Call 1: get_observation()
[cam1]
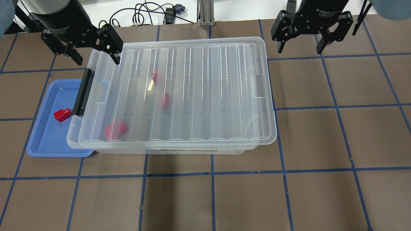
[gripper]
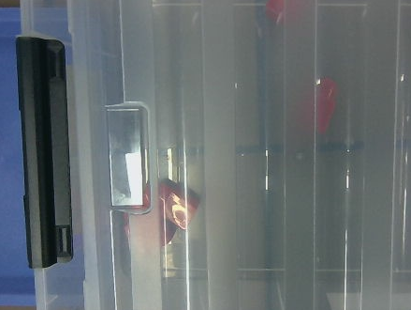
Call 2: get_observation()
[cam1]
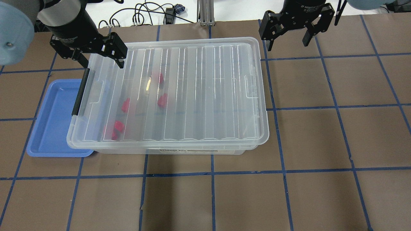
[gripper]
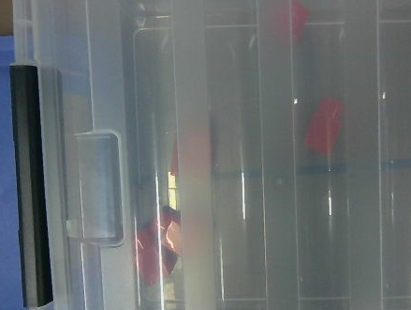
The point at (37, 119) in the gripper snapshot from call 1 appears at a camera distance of 34.3 centimeters.
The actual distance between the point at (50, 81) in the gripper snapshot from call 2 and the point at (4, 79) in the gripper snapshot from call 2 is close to 20.8 centimeters.
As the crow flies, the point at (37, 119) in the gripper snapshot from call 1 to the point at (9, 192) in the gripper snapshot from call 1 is 22.5 centimeters.
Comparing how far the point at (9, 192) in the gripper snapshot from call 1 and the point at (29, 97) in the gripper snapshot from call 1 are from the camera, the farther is the point at (9, 192) in the gripper snapshot from call 1.
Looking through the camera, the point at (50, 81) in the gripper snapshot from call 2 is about 33.0 centimeters away.
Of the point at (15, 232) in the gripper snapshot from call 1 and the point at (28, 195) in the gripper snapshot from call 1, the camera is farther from the point at (15, 232) in the gripper snapshot from call 1.
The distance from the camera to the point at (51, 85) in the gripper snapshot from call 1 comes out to 34.6 centimeters.
